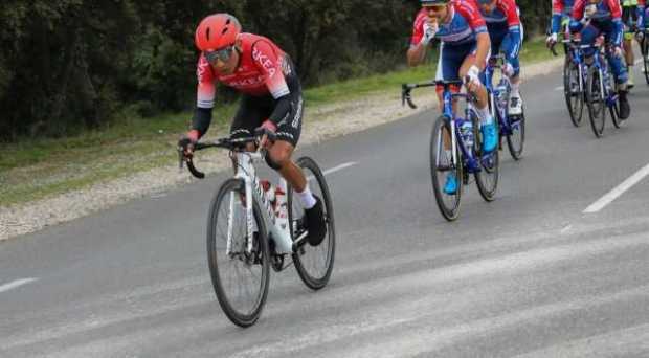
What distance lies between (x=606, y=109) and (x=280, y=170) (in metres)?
9.60

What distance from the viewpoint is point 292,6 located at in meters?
40.7

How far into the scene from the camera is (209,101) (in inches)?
326

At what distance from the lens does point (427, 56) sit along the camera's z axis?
4481cm

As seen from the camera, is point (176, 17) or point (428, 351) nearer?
point (428, 351)

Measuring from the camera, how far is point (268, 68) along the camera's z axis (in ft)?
26.5

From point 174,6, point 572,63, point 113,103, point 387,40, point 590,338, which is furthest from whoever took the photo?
point 387,40

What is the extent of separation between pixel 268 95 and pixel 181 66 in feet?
113

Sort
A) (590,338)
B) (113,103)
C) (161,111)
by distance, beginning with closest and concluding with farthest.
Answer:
1. (590,338)
2. (113,103)
3. (161,111)

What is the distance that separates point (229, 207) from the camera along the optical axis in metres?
7.66

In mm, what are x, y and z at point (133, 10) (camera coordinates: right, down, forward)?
(-3581, -3149, 25625)

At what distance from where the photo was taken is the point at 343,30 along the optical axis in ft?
161

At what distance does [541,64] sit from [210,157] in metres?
14.9

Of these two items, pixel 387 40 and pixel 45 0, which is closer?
pixel 45 0

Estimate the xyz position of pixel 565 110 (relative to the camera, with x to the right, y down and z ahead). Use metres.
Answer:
(3.50, -0.99, 19.83)

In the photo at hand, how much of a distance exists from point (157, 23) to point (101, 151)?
8612 millimetres

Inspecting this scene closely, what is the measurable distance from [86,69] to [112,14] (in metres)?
8.67

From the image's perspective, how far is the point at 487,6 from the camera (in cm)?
1405

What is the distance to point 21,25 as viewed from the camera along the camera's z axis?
21953 millimetres

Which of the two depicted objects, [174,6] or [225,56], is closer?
[225,56]

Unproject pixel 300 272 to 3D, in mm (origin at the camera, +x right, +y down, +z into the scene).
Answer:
(-147, 585, 8531)

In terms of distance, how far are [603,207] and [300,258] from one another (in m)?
3.36

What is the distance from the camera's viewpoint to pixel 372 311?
7.84m
